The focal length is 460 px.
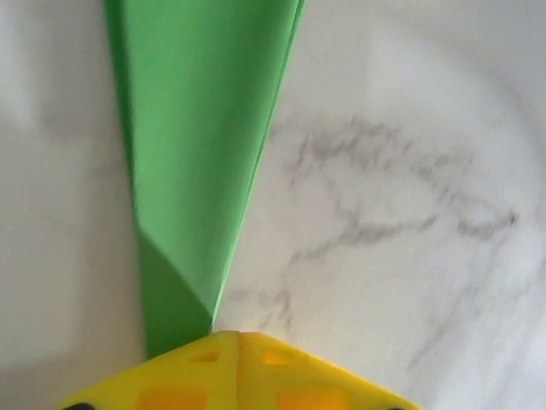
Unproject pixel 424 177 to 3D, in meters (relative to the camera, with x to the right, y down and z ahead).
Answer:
(0.039, -0.007, 0.121)

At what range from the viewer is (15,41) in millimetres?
67

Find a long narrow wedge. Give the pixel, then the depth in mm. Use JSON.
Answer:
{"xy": [201, 115], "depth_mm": 84}

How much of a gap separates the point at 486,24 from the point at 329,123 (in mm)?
62

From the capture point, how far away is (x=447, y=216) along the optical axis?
128 millimetres

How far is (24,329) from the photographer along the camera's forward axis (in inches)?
2.76

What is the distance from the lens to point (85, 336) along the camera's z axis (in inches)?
2.98

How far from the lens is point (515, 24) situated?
0.451 ft

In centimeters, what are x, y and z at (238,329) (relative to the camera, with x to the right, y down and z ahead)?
(-0.7, 2.6, 9.3)

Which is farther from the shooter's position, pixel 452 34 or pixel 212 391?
pixel 452 34

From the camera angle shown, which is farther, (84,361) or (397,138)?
(397,138)

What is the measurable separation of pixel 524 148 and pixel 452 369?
71 mm

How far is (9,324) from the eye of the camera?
69mm

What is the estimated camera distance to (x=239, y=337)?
0.09 m

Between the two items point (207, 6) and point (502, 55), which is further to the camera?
point (502, 55)

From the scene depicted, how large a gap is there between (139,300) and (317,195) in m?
0.04

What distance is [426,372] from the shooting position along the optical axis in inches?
5.03

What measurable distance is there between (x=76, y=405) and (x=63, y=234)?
2.7cm
